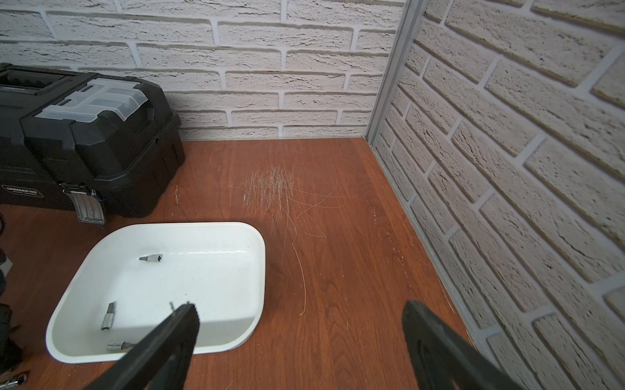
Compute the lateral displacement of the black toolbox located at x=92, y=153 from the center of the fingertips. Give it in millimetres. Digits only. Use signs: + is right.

-301

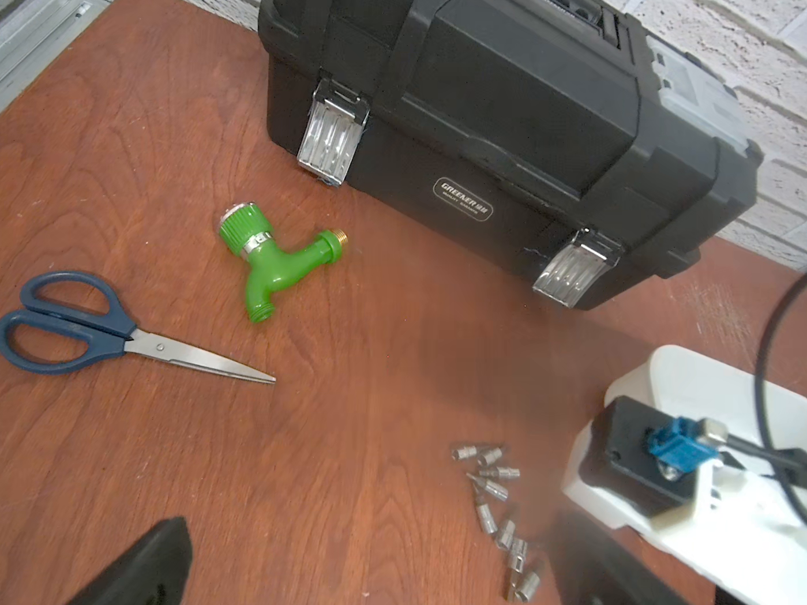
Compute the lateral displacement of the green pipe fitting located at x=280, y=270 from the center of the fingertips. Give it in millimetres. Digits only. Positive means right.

-73

